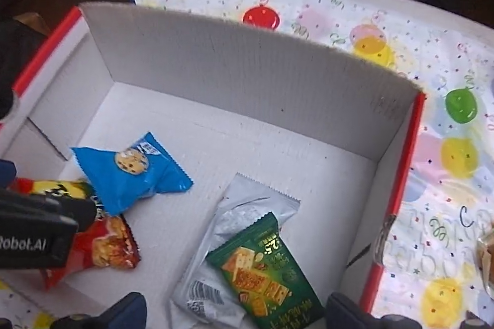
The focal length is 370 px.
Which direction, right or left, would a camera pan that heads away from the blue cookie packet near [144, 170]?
right

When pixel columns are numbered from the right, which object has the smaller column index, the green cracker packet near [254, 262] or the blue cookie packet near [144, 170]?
the green cracker packet

